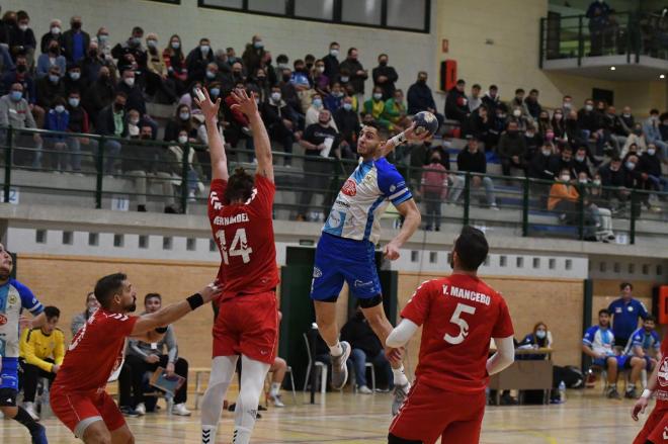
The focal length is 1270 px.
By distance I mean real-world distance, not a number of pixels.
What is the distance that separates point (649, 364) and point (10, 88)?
1285 centimetres

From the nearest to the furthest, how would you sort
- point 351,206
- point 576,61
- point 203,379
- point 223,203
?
point 223,203, point 351,206, point 203,379, point 576,61

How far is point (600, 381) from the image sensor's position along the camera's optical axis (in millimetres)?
26641

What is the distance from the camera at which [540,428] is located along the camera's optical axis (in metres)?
17.2

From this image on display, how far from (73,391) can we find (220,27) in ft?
72.8

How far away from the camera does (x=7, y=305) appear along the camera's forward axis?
12.5 m

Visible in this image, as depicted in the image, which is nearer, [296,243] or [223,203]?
[223,203]

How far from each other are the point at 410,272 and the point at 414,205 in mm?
12546

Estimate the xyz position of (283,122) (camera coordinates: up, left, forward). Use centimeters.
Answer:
(190, 96, 2428)

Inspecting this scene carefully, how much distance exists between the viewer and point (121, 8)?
29.1 metres

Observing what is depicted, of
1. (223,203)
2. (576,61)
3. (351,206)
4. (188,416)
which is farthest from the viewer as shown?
(576,61)

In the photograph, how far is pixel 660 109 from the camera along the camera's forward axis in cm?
3719

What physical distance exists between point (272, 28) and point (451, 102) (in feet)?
16.0

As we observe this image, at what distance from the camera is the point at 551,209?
2572cm

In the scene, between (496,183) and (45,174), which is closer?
(45,174)

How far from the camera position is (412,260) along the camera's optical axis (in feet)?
78.8

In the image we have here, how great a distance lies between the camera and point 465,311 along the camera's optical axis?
315 inches

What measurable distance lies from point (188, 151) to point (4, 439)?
25.9 feet

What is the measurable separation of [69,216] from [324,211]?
4742mm

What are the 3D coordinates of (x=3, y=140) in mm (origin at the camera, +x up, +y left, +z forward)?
(1256, 5065, 19406)

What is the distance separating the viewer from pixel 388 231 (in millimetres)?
23062

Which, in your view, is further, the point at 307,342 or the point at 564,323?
the point at 564,323

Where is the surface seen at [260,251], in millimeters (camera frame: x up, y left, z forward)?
(-220, 550, 9484)
